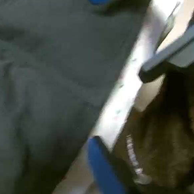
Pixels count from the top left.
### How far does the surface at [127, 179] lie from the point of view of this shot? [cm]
8.6 cm

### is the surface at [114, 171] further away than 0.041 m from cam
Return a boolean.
true

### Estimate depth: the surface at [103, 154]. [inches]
4.2 in

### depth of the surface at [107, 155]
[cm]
10.6 cm

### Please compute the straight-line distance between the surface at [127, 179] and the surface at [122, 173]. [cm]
0.5 cm

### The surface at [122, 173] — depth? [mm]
90 mm

